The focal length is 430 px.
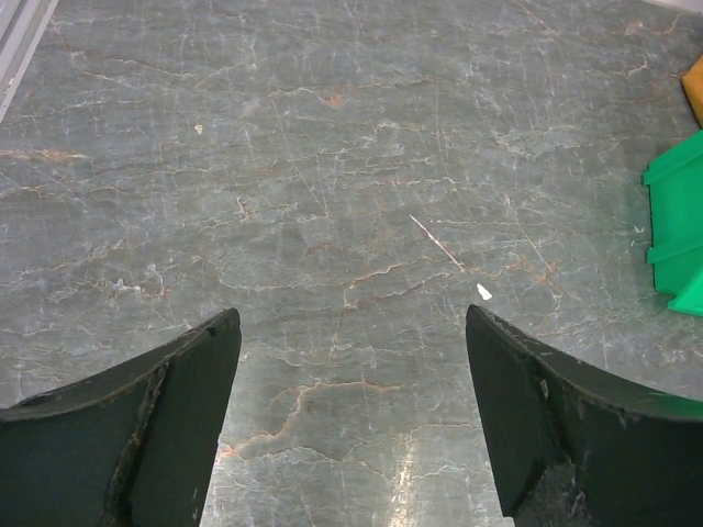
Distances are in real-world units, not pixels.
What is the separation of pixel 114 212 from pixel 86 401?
1.024ft

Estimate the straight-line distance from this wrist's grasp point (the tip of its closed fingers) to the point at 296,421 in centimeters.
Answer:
20.2

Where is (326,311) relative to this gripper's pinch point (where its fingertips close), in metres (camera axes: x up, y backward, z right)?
(-0.018, -0.200, -0.023)

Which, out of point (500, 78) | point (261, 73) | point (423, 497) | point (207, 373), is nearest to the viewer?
point (207, 373)

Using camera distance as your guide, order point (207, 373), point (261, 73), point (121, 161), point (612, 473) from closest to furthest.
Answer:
point (612, 473) < point (207, 373) < point (121, 161) < point (261, 73)

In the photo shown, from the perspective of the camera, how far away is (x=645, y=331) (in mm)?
401

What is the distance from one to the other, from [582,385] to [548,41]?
1.724 feet

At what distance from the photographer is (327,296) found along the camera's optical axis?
353mm

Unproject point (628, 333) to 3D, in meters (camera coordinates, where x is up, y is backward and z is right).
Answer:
(-0.064, -0.397, 0.252)

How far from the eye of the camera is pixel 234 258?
34.8 centimetres

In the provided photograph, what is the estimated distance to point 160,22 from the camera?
1.313 ft

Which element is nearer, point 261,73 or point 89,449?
point 89,449

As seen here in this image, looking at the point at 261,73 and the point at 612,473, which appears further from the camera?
the point at 261,73

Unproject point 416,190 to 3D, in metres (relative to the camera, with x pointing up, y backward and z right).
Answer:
(0.069, -0.398, 0.054)

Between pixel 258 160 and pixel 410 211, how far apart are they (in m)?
0.142

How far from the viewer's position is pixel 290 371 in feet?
1.083

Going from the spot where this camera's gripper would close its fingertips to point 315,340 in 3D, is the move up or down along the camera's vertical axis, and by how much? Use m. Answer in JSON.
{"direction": "down", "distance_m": 0.041}

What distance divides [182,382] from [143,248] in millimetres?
272

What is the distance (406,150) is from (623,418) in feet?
1.215

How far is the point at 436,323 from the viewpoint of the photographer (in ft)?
1.193

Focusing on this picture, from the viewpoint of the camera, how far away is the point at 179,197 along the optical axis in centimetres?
35.4

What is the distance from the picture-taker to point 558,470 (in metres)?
0.083

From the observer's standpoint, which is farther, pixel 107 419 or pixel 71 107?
pixel 71 107

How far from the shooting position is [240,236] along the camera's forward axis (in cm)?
35.4

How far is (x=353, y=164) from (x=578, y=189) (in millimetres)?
232

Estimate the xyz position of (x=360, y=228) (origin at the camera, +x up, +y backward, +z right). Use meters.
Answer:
(0.031, -0.376, 0.002)

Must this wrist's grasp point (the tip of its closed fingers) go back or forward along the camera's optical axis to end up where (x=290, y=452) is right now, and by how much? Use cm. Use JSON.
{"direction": "forward", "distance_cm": 16.4}
